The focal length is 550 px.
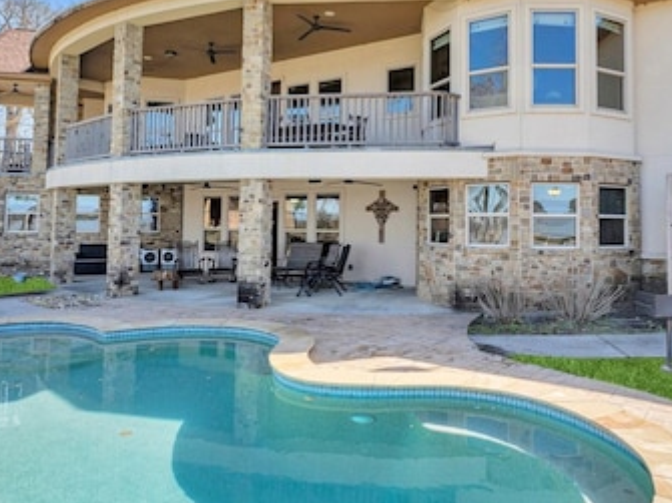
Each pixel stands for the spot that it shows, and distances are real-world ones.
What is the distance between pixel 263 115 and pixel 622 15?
8057 millimetres

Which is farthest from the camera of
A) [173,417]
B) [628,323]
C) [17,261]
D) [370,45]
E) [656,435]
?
[17,261]

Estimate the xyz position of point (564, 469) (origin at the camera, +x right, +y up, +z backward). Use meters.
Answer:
(2.10, -1.99, -4.81)

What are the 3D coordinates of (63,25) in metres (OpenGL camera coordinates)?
(-7.01, 5.93, -15.62)

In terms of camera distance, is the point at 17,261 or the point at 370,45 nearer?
the point at 370,45

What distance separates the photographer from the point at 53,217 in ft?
57.9

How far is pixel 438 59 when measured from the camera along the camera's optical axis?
12.9 meters

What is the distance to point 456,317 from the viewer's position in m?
10.8

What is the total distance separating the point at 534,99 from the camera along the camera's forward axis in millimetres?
11128

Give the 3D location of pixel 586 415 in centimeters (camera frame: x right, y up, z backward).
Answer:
(249, -162, -519)

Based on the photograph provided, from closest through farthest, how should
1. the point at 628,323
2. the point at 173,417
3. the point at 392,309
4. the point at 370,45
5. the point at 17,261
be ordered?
the point at 173,417 < the point at 628,323 < the point at 392,309 < the point at 370,45 < the point at 17,261

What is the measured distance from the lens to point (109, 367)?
8924 mm

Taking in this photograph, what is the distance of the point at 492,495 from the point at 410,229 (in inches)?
445

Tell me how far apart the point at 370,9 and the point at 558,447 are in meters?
10.9

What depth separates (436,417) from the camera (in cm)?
619

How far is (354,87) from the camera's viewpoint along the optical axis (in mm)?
15862

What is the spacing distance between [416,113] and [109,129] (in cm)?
821

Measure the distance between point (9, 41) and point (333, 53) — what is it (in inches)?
479

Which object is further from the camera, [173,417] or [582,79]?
[582,79]

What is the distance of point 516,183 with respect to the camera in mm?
11173

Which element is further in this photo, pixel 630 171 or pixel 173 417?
pixel 630 171

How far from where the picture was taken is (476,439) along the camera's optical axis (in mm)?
5631

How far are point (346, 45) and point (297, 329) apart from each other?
943 cm
